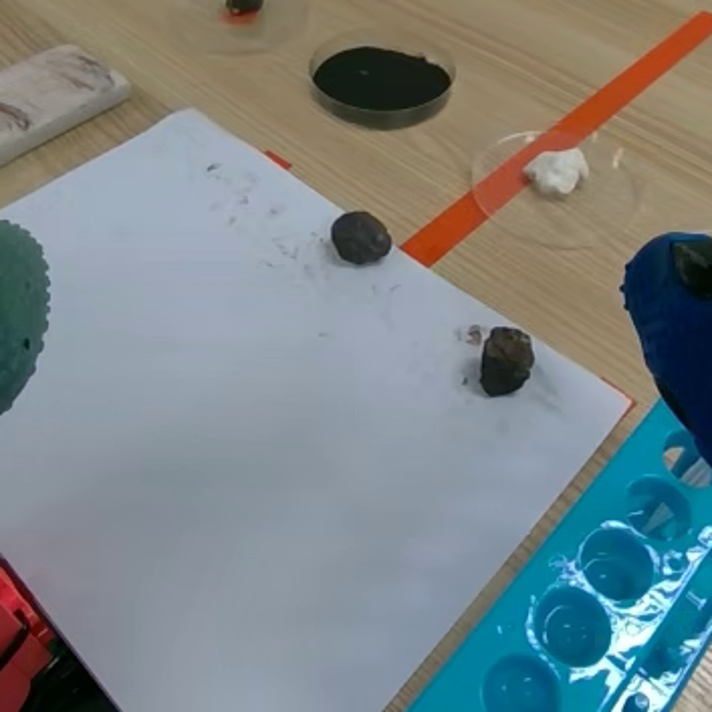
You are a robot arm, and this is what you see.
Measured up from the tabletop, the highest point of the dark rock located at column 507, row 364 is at 0.020 m.
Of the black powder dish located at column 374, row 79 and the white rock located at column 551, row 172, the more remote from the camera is the black powder dish.
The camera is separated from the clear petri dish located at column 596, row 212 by 0.422 m.
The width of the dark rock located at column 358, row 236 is 0.028 m.
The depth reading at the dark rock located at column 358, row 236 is 0.380 m.
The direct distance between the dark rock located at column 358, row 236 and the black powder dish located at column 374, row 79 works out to 0.149 m.
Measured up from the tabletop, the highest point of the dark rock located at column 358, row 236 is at 0.020 m.
